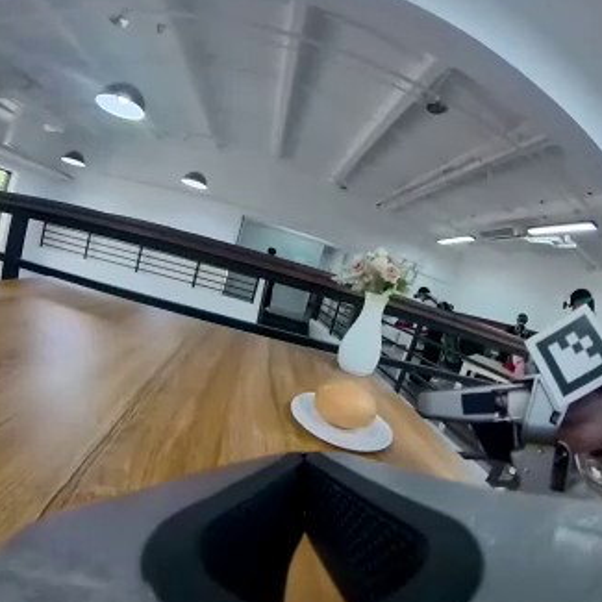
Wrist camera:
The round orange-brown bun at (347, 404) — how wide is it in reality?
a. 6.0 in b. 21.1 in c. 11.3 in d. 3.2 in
d. 3.2 in
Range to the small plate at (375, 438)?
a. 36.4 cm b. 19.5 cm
a. 36.4 cm
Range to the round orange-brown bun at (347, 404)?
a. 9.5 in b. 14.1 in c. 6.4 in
b. 14.1 in
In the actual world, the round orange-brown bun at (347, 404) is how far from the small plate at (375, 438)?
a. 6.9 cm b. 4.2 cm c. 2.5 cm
a. 6.9 cm
